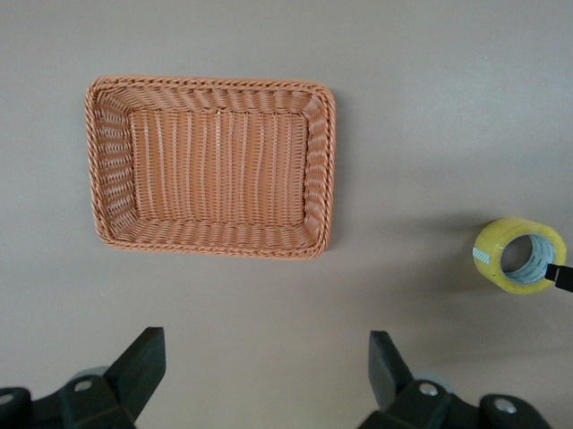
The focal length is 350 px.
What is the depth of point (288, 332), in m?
0.591
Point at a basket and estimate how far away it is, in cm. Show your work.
Position in the image: (208, 165)
Edges: (89, 162), (332, 171)
Size in the image = √((332 - 89)² + (171 - 162)²) = 243 px
Physical size ≈ 34.5 cm
Distance = focal length × physical size / size in the image = 350 × 34.5 / 243 = 49.7 cm
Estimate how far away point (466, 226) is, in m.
0.544
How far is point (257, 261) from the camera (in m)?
0.569
